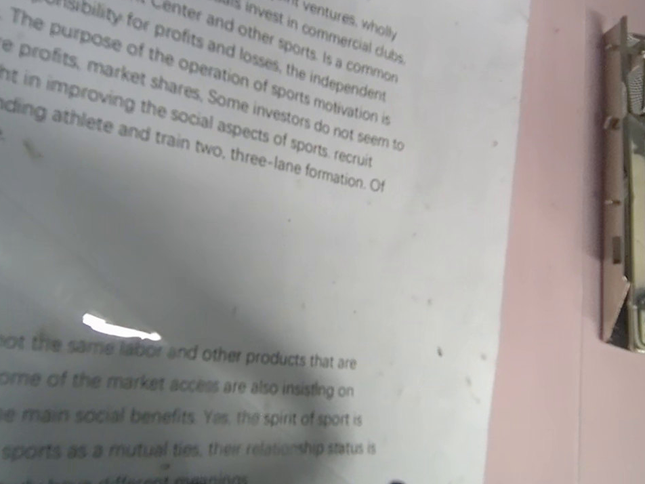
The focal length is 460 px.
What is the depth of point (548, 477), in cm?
13.1
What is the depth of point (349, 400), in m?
0.112
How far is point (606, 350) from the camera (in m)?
0.142
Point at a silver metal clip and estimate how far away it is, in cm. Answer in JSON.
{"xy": [639, 265], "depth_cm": 14.1}
